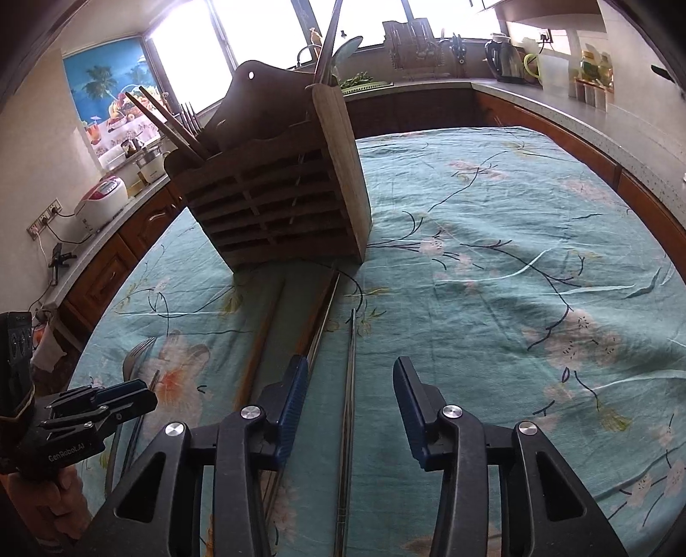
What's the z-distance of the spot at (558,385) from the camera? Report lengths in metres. The camera is 0.103 m from the spot at (558,385).
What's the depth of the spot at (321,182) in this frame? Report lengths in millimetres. Its depth is about 165 mm.
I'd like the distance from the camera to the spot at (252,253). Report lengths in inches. It's roughly 9.1 in from the lens.
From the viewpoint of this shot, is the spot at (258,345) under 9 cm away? no
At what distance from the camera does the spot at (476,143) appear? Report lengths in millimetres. Somewhere near 336 mm.
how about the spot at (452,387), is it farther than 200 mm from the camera no
